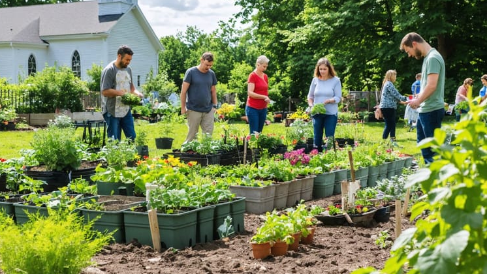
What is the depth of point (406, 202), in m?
5.492
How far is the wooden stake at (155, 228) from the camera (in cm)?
460.2
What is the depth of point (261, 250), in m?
4.340
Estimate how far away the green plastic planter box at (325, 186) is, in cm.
735.2
